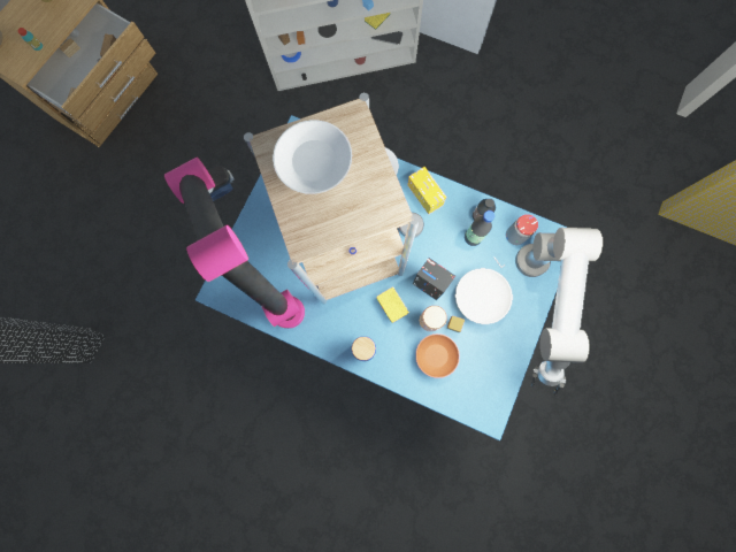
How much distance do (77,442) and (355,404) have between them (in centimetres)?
133.4

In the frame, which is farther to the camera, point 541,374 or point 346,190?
point 541,374

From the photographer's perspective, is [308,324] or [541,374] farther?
[308,324]

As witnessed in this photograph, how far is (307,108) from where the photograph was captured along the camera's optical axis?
247.4cm

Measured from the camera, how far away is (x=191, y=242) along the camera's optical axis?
234.2cm

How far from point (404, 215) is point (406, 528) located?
168.6 centimetres

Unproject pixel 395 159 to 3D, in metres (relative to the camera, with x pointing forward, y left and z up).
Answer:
(1.576, -0.093, 0.404)

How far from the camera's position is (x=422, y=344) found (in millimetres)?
1450

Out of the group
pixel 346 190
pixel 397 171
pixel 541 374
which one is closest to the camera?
pixel 346 190

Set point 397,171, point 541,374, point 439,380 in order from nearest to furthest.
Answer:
point 541,374 < point 439,380 < point 397,171

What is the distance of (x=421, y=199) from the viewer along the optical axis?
152.4cm

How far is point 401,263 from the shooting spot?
1337mm

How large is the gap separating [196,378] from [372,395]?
857 millimetres

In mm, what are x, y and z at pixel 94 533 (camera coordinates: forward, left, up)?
(2087, 1251, -1177)

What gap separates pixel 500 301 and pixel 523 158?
1219 mm

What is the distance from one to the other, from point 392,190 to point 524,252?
0.698m

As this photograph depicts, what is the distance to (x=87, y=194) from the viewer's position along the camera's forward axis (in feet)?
7.883

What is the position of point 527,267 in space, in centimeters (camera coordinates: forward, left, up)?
(147.8, -51.7, 2.8)

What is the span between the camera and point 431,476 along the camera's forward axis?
6.907ft

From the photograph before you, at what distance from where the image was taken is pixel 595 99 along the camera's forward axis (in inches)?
96.51

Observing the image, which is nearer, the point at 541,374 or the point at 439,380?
the point at 541,374

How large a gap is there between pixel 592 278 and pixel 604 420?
67.5 cm

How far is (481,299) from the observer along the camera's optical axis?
1.492m
